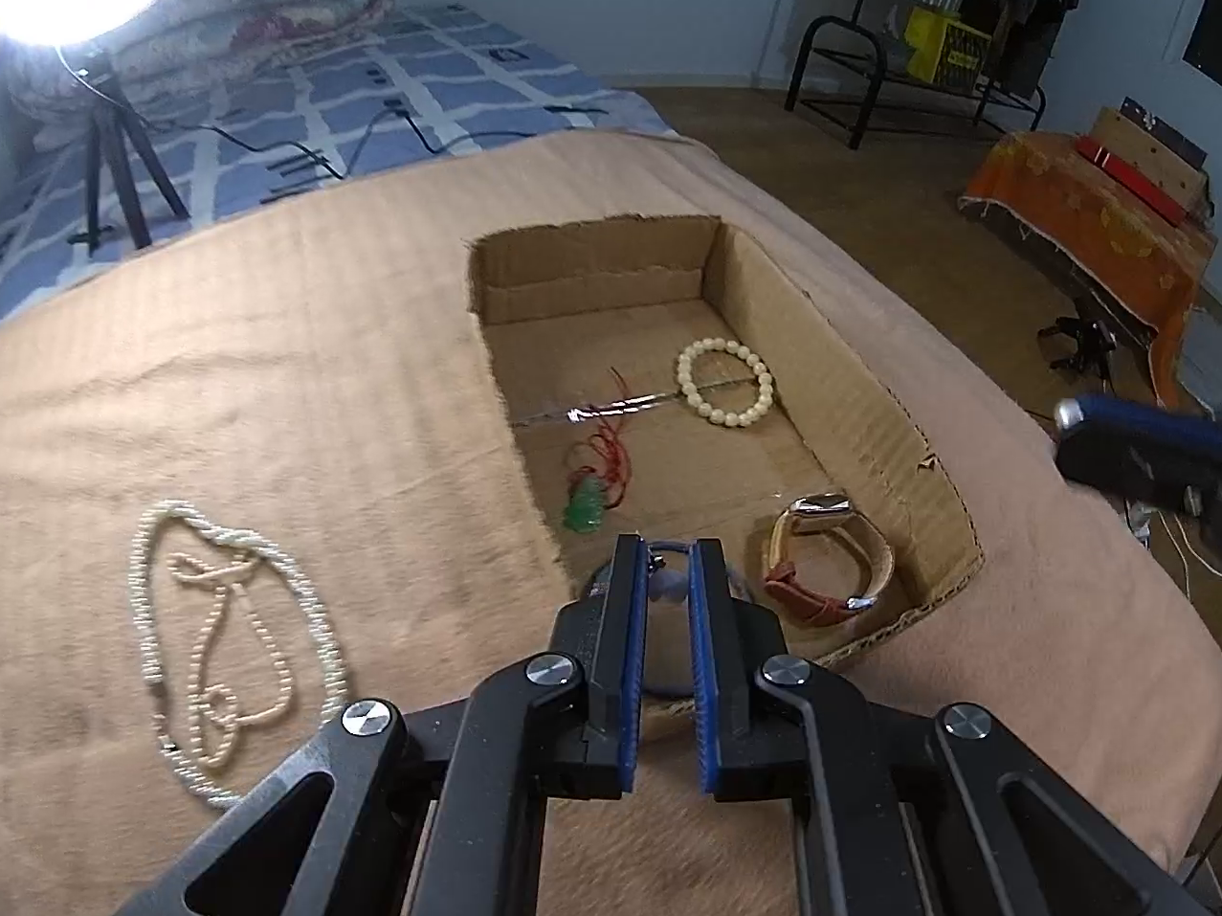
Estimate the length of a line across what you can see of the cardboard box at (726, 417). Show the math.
True span ~ 17.5 cm
Opposite edges: (542, 510), (854, 354)
Span in the image = sqrt((854 - 542)**2 + (510 - 354)**2) = 349 px
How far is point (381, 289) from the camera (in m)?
0.357
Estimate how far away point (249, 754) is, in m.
0.161
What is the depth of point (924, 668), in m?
0.243
